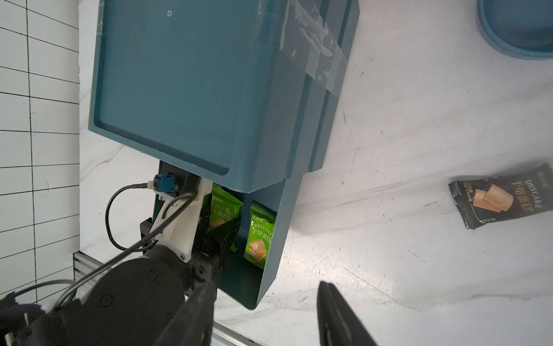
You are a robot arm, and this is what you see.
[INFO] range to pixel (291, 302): 0.389 metres
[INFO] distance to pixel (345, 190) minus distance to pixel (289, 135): 0.158 metres
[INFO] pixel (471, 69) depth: 0.270 metres
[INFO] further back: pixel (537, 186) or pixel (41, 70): Pixel (41, 70)
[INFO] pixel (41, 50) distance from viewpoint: 0.551 metres
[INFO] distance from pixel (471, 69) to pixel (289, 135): 0.243 metres
